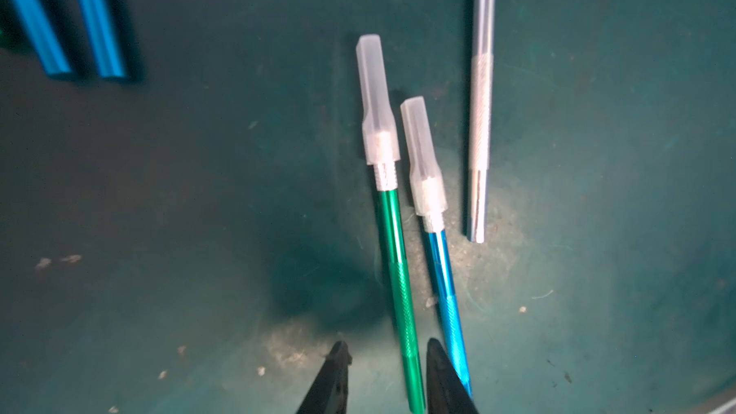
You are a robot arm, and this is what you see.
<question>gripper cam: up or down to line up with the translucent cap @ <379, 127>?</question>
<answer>Up</answer>
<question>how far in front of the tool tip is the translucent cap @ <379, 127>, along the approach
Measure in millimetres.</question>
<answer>36 millimetres</answer>
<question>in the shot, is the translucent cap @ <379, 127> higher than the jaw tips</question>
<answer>Yes</answer>
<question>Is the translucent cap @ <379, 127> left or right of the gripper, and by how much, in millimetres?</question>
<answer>Left by 3 millimetres</answer>
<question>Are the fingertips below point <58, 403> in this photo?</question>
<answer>No</answer>
